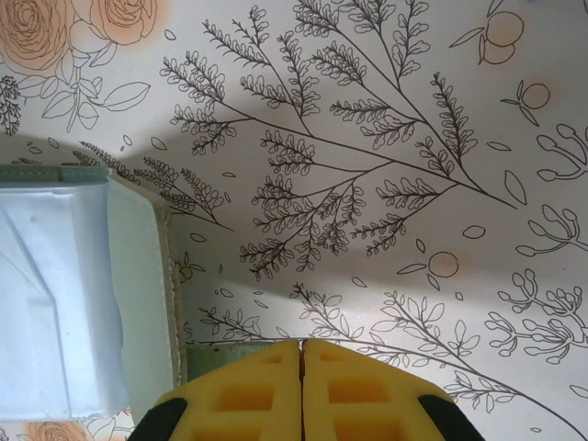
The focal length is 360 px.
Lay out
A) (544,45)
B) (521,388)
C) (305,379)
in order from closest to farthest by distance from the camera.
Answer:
(305,379) → (544,45) → (521,388)

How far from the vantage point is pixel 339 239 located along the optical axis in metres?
0.12

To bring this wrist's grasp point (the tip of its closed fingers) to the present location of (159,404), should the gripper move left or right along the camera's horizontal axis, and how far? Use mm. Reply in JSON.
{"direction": "left", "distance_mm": 25}

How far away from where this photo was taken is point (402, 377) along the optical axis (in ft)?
0.23

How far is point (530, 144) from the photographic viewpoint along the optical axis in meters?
0.10

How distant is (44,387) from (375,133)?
0.517 ft

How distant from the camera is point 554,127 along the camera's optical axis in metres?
0.10

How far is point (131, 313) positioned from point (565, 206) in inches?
5.53

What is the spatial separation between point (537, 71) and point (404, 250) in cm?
6.3

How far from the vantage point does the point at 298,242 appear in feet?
0.41

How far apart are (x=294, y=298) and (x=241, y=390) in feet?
0.20

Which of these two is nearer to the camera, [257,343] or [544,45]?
[544,45]

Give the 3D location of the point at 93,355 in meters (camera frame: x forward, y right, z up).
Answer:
(0.137, -0.079, -0.052)

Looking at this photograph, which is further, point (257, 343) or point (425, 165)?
point (257, 343)

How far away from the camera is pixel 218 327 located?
0.461 ft

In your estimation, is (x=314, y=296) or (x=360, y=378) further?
(x=314, y=296)

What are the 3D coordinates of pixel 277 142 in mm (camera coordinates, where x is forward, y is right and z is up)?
(119, -7, 26)

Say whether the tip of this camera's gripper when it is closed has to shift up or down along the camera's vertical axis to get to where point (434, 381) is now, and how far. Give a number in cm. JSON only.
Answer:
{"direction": "down", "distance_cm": 2.1}

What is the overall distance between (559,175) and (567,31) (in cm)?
3.8

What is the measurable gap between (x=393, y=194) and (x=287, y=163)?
0.04m

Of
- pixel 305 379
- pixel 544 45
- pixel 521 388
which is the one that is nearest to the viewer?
pixel 305 379

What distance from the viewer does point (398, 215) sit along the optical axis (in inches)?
4.52

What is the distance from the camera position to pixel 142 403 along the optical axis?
0.13 m

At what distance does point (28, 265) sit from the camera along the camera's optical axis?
12.9cm

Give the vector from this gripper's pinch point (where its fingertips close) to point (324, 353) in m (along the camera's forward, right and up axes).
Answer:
(-0.012, 0.005, 0.005)

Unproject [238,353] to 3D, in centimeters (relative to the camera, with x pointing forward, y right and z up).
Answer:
(14.1, -2.3, -5.2)

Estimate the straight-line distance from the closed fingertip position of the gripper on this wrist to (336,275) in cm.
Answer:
3.7
